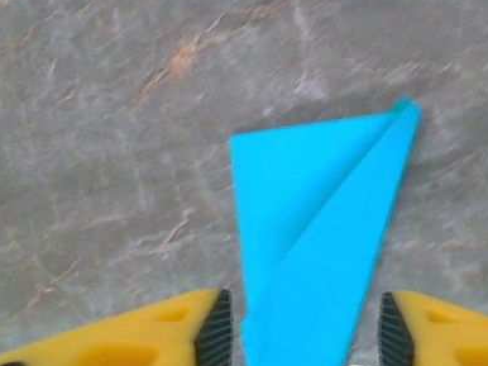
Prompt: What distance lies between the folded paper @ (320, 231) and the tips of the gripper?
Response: About 0.11 meters.

